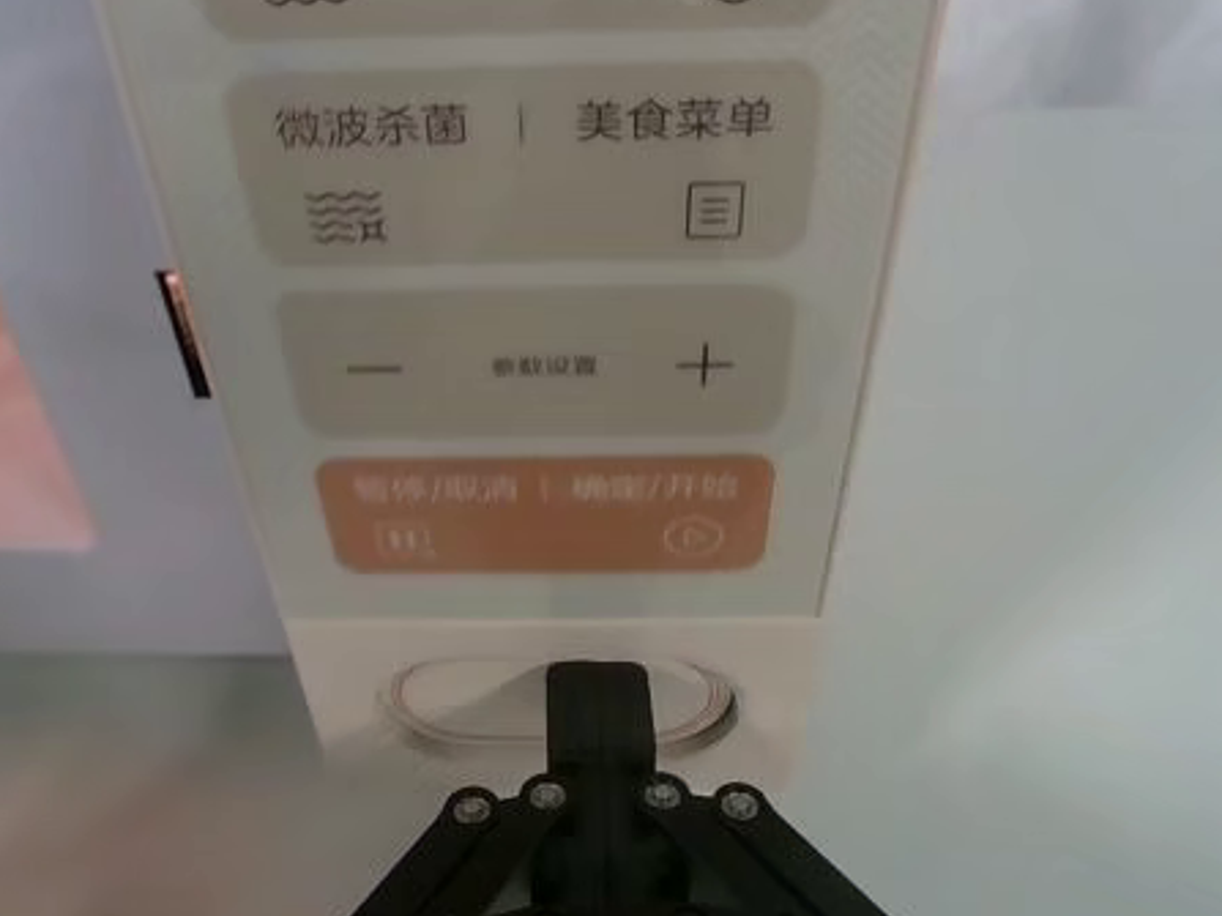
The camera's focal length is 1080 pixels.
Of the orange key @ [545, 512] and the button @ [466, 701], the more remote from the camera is the button.
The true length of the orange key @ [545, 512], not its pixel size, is 59 mm.
